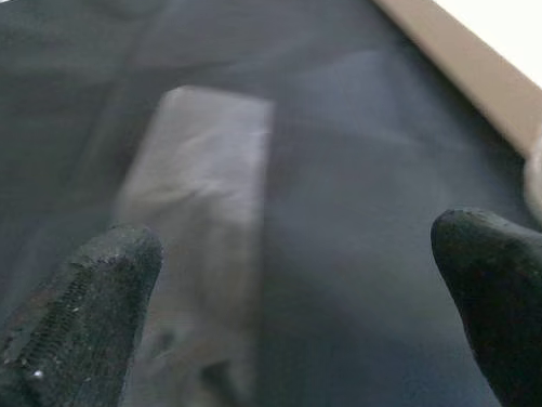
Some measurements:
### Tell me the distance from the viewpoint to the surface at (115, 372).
77 millimeters

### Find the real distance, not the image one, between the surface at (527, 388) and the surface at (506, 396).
6 millimeters

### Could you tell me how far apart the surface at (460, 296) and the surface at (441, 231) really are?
14 millimeters

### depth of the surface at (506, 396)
76 millimeters

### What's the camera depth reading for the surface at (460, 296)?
90 millimeters

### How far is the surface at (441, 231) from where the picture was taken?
96 millimeters

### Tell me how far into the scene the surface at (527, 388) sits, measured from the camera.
71 millimeters

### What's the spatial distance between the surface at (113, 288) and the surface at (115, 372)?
15 millimeters

